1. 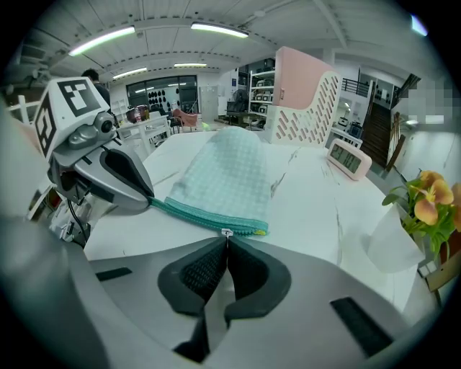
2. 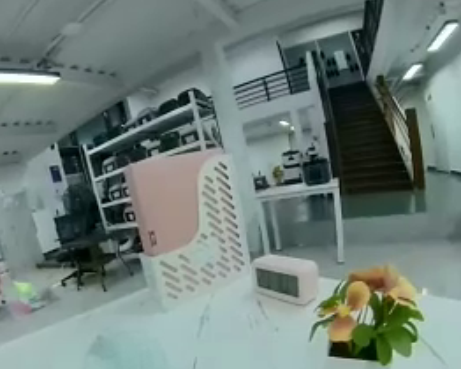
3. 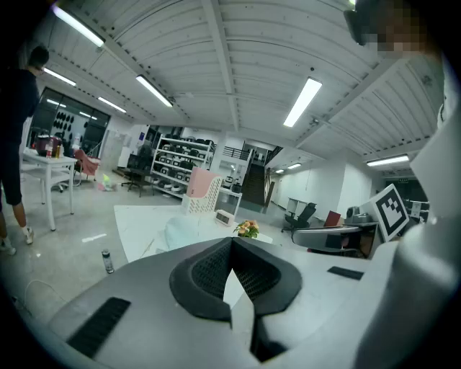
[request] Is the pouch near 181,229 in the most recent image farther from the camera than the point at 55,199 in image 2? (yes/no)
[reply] No.
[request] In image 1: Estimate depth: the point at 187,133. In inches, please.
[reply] Approx. 17.9 inches.
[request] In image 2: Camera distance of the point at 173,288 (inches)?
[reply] Approx. 20.6 inches.
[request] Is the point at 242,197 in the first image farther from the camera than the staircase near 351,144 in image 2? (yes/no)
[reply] No.
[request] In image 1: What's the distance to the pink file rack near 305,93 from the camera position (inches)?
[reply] Approx. 9.6 inches.
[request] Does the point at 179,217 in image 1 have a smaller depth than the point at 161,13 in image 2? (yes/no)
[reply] Yes.
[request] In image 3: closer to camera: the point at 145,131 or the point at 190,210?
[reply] The point at 190,210.
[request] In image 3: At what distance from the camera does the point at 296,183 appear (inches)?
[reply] Approx. 167.2 inches.
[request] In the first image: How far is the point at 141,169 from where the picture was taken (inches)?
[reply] Approx. 5.5 inches.
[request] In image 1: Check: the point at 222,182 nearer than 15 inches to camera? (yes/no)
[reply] Yes.
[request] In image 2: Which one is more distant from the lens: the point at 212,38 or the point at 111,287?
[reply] The point at 212,38.
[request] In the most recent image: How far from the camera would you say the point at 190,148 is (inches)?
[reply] Approx. 134.7 inches.
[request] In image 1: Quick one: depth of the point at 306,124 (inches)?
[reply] Approx. 12.1 inches.
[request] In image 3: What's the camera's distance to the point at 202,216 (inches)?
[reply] Approx. 28.7 inches.
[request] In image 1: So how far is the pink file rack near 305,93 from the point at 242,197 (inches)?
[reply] Approx. 15.4 inches.
